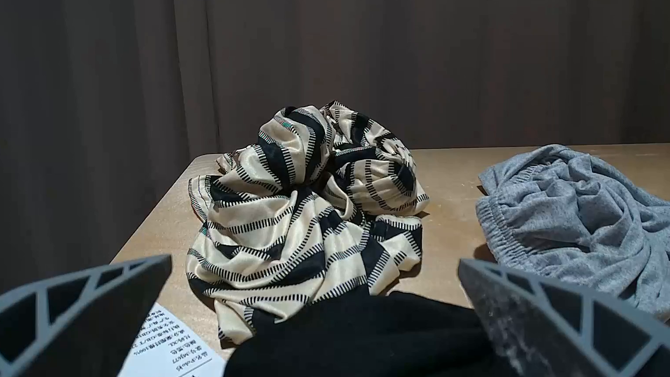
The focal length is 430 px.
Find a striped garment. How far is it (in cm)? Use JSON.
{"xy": [306, 215], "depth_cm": 28.1}
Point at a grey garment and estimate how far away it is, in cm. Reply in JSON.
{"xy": [559, 215], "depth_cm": 23.9}
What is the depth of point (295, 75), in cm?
103.9
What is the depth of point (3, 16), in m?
0.971
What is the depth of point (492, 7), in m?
0.999
